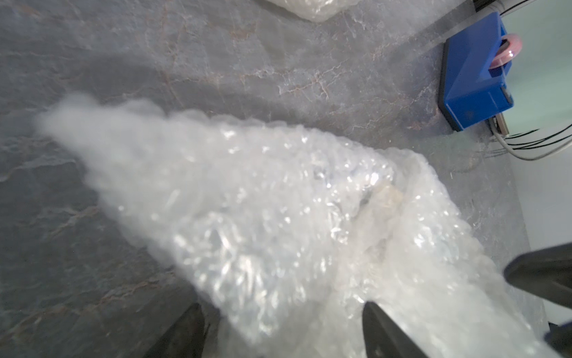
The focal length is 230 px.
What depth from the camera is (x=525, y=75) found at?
370mm

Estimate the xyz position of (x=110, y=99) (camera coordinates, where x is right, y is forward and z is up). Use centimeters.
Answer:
(-8.0, 10.2, 3.4)

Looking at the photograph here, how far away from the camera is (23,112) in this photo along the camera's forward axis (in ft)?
0.280

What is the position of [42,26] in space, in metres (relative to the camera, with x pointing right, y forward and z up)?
(-0.100, 0.092, 0.059)

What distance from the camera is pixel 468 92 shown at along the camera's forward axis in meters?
0.296

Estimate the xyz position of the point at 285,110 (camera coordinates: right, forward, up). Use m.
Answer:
(0.000, 0.160, 0.045)

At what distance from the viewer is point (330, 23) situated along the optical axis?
0.206 metres

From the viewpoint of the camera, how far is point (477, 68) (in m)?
0.304

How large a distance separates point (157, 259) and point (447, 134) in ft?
1.227

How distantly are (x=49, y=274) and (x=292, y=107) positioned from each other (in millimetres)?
147

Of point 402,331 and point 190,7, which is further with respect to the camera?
point 190,7

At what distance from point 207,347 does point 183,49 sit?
0.146m

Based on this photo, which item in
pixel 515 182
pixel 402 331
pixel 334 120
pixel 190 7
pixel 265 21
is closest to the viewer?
pixel 402 331

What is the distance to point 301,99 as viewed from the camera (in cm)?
17.0

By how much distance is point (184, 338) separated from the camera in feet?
0.245

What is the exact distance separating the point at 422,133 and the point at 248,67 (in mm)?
231

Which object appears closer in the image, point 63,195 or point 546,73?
point 63,195

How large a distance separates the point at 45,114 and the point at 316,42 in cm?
17.8

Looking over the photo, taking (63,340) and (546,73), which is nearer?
(63,340)

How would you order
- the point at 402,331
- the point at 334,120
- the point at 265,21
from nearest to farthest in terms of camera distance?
the point at 402,331, the point at 265,21, the point at 334,120

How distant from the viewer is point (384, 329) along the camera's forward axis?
7.6 centimetres

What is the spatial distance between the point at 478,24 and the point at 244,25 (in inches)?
15.18

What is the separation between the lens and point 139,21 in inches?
4.48
